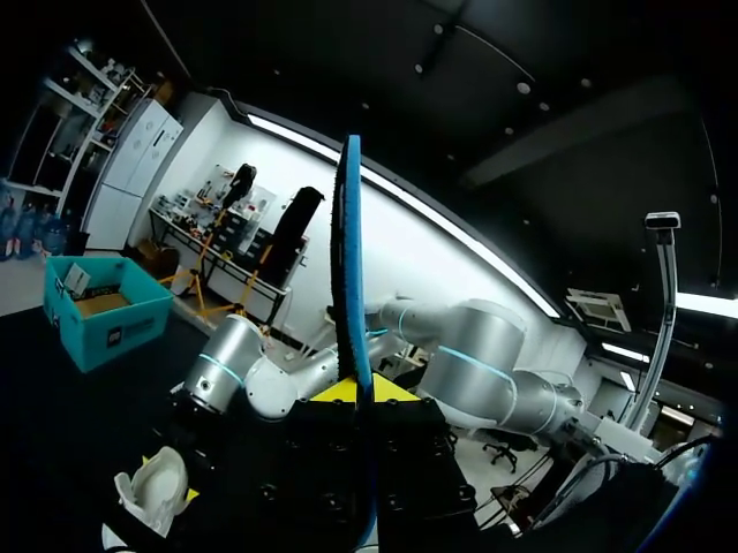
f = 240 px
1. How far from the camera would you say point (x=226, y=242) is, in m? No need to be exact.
2.54 m
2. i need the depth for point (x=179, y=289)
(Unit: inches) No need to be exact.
92 in
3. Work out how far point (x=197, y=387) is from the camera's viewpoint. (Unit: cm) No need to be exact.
31 cm
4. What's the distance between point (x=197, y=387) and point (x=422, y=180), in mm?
3245 mm
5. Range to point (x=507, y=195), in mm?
2848 mm
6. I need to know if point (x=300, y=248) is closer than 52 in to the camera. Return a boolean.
false
